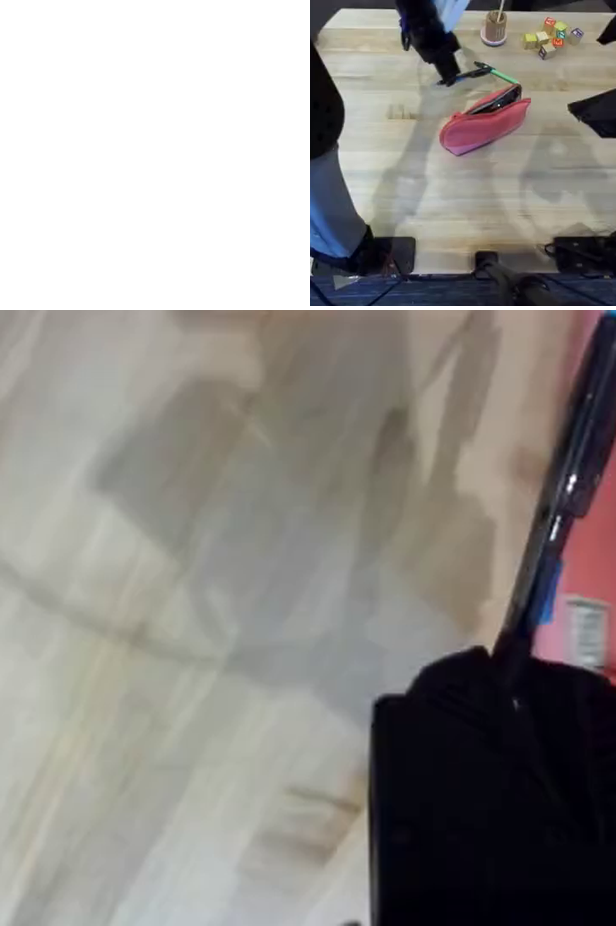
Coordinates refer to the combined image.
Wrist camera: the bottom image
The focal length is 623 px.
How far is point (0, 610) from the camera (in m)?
0.267
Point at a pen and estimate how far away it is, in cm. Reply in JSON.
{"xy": [570, 482], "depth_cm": 17.9}
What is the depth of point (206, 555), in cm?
27.3
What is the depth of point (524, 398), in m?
0.270
